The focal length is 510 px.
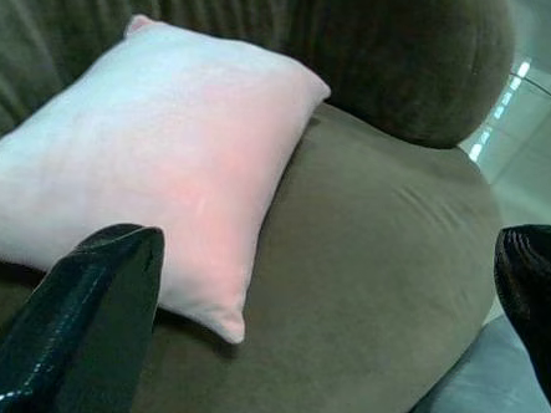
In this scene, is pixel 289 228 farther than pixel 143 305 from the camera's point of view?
Yes

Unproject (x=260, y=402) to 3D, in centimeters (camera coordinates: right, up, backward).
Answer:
(-1.3, -17.3, -44.9)

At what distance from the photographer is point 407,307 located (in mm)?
531

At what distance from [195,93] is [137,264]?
1.378 ft

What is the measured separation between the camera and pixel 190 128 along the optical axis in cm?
44.6

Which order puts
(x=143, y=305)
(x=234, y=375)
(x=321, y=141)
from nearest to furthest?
(x=143, y=305) → (x=234, y=375) → (x=321, y=141)

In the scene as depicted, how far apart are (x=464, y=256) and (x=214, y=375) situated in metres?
0.321

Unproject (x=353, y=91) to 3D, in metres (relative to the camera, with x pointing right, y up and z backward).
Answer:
(0.113, 0.166, -0.728)

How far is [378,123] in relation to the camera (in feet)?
2.401

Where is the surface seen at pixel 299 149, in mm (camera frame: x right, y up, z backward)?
(31, 73, -652)

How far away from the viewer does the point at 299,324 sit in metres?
0.487

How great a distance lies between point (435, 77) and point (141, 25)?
383 millimetres

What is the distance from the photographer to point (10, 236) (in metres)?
0.390

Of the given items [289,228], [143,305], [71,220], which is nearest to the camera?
[143,305]

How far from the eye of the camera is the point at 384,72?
690 millimetres

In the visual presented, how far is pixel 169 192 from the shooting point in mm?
393

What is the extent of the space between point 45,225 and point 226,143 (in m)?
0.163

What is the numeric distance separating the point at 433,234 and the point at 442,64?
8.95 inches

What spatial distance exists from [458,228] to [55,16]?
1.759 ft

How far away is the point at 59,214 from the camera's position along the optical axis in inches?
14.84

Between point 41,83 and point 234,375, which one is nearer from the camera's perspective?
point 234,375

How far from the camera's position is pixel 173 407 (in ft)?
1.411

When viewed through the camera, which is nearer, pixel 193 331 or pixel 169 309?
pixel 169 309
